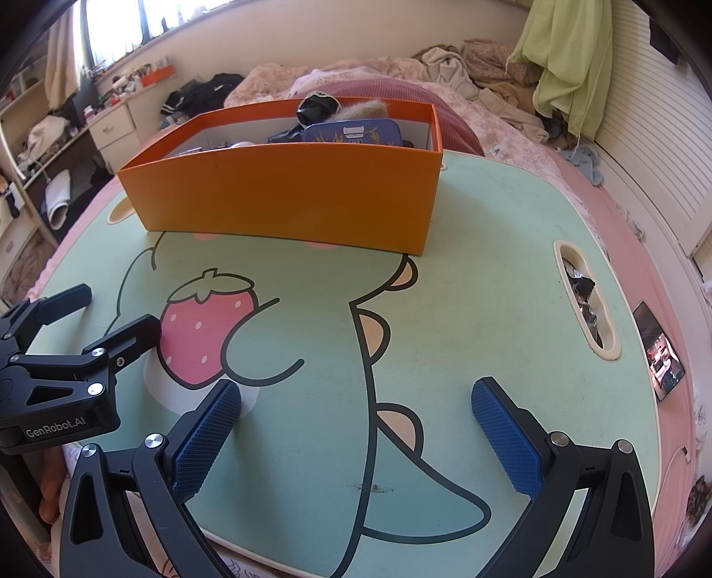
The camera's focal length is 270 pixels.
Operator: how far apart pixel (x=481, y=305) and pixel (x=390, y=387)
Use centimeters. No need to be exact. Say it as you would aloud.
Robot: seven centimetres
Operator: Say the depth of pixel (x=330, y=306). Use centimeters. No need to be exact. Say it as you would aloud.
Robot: fourteen centimetres
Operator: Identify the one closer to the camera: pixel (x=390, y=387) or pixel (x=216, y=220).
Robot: pixel (x=390, y=387)
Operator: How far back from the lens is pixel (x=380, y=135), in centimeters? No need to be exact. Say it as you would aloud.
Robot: fifteen centimetres
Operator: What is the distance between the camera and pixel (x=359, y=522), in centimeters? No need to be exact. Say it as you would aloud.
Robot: eight centimetres
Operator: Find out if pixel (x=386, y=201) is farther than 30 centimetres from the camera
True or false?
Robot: false
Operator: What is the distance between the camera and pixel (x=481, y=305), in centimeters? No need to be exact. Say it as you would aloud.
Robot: fourteen centimetres
